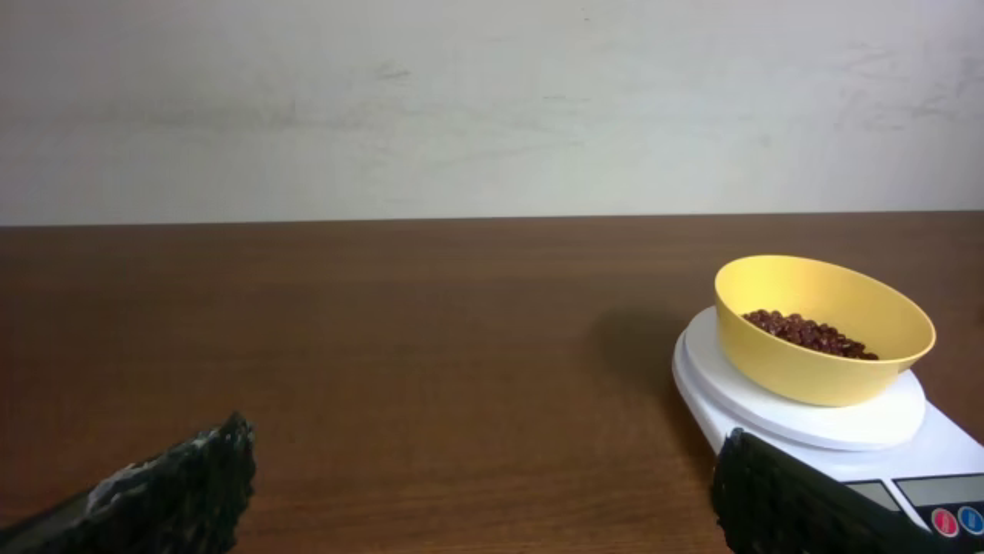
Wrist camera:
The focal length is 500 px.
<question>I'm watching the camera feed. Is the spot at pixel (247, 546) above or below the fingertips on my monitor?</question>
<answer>The spot at pixel (247, 546) appears below the fingertips in the camera image.</answer>
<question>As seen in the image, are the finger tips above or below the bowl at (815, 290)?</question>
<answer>The finger tips appear below the bowl at (815, 290) in the image.</answer>
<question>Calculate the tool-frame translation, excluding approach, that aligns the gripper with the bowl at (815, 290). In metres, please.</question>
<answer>Aligning the claw with the bowl at (815, 290) in the gripper frame takes 0.232 metres right and 0.092 metres down.</answer>
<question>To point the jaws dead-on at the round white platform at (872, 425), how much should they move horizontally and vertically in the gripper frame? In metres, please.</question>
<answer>The sideways and vertical offset from the gripper's axis to the round white platform at (872, 425) is 0.220 metres right and 0.130 metres down.</answer>
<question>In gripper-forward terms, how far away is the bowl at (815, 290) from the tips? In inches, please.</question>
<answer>For the fingertips to be even with the bowl at (815, 290), the arm must advance 9.6 inches.</answer>
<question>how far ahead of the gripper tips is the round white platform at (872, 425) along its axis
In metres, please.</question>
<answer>Moving straight along its axis, the tool tip reaches the level of the round white platform at (872, 425) after 0.149 metres.</answer>
